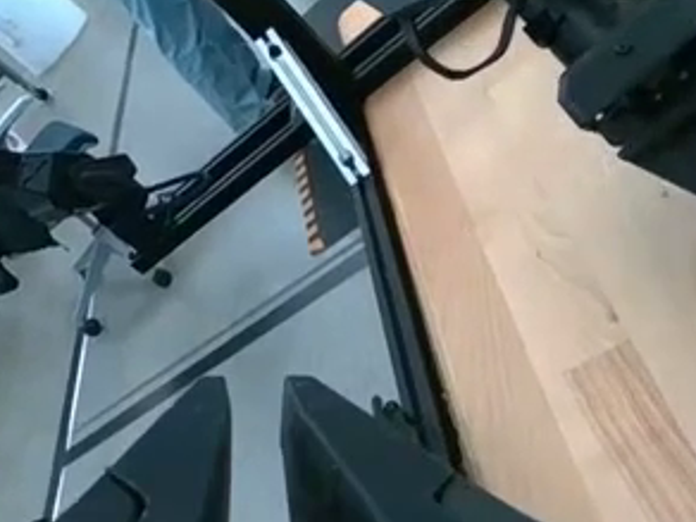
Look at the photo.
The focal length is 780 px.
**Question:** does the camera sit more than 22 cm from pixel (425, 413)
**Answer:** yes

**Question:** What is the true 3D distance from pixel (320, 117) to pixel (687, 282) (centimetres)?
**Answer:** 33.1 cm

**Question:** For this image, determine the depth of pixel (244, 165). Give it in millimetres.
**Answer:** 757 mm

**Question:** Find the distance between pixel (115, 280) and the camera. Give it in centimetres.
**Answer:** 299.2 cm

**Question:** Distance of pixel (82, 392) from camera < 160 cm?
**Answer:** no

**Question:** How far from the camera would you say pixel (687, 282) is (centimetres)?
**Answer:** 40.3 cm

